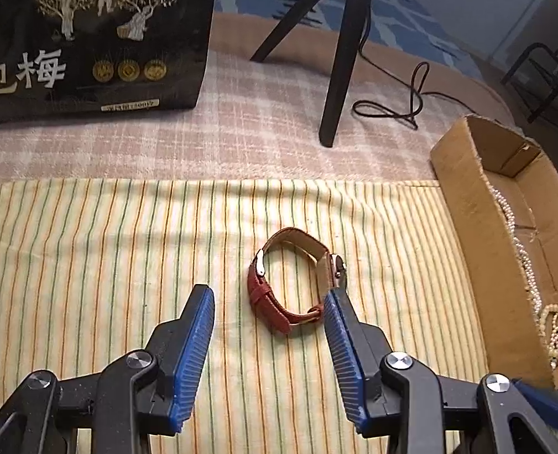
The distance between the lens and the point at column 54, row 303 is 162 mm.
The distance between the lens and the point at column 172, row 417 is 65 mm.
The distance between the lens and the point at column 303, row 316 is 191 mm.
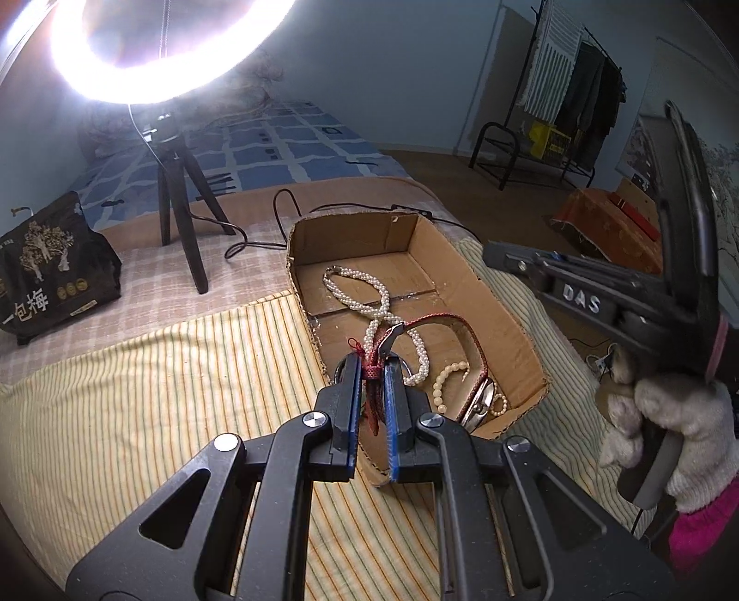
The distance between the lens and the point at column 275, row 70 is 724 mm.
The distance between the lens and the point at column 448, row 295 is 322 mm.
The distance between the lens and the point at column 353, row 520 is 163 mm.
